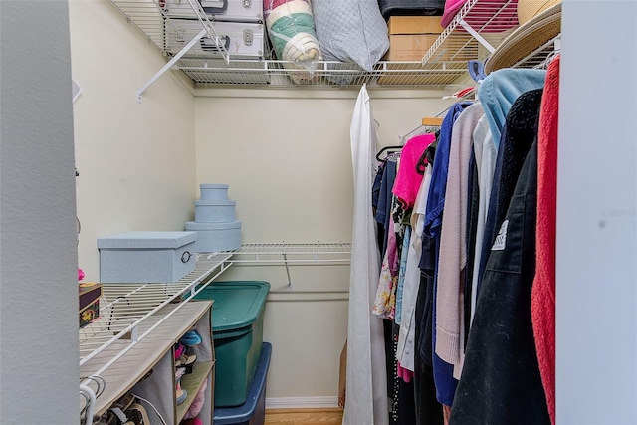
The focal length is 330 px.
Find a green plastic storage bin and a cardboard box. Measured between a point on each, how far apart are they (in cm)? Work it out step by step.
Green plastic storage bin: at (236, 335), depth ≈ 114.9 cm
Cardboard box: at (414, 25), depth ≈ 134.4 cm
Offset in the image plane ≈ 137.6 cm
Depth offset = 134.4 − 114.9 = 19.5 cm
Straight-line distance = √(offset in the image plane² + depth offset²) = √(137.6² + 19.5²) = 139.0 cm
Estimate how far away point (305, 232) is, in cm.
162.1
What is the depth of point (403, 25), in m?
1.34
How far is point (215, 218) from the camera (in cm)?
131.5
